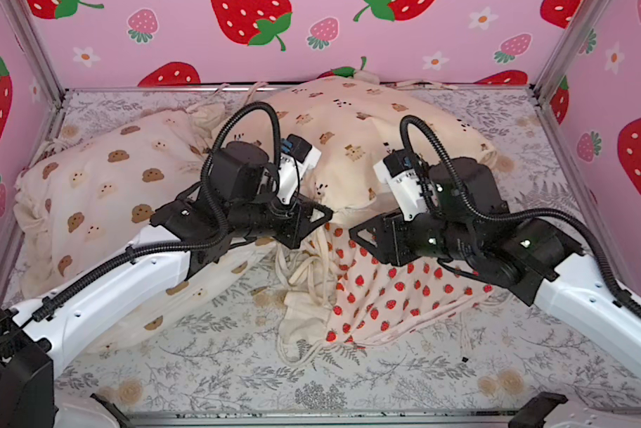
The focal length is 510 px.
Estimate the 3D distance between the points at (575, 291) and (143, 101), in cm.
98.1
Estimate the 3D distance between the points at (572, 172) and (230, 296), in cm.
81.3
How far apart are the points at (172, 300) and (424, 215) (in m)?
0.447
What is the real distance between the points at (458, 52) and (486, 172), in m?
0.709
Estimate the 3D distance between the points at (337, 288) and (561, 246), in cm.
43.2
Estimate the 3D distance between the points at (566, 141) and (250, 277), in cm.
81.6
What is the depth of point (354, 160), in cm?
81.1
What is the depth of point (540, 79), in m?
1.258
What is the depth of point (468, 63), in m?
1.240
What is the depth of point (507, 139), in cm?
115.1
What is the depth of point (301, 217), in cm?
68.1
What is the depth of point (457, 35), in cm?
118.0
